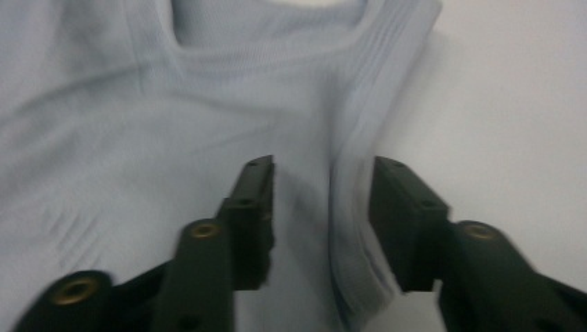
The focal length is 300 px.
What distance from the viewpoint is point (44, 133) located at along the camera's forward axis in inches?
6.62

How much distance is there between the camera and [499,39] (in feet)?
0.67

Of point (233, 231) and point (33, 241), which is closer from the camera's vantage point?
point (233, 231)

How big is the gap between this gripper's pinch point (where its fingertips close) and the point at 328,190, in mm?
23

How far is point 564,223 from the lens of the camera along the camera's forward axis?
0.15m

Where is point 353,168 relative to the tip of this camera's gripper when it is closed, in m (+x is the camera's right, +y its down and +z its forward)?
(0.019, -0.005, 0.024)

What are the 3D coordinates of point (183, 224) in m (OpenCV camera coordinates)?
(-0.052, 0.028, 0.142)

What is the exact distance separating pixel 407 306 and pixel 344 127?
89 millimetres

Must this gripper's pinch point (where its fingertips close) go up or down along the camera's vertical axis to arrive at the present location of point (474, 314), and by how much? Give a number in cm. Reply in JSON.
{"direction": "down", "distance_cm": 2.0}

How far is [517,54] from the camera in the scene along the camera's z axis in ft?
0.65

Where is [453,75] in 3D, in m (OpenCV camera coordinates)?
(0.103, -0.058, 0.193)

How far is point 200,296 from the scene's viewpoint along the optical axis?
48 mm

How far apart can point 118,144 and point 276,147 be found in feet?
0.29

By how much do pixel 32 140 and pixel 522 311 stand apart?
220mm

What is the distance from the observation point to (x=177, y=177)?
15.5 cm

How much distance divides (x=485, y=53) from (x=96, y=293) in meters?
0.24

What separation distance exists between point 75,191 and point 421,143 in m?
0.19

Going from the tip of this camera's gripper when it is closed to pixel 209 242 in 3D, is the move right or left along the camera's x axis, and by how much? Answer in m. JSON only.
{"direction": "left", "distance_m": 0.026}

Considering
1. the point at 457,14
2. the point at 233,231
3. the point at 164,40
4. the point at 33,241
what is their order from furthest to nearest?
the point at 457,14
the point at 164,40
the point at 33,241
the point at 233,231

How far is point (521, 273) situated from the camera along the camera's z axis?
0.05 m

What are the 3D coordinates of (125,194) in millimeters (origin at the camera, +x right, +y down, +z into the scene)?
(-85, 15, 151)

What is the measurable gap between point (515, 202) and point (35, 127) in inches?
10.48

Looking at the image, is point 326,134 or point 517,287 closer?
point 517,287

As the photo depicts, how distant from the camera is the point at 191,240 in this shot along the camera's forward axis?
6.3 cm

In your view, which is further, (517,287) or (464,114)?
(464,114)

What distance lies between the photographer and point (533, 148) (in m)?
0.17

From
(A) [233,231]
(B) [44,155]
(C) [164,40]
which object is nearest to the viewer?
(A) [233,231]
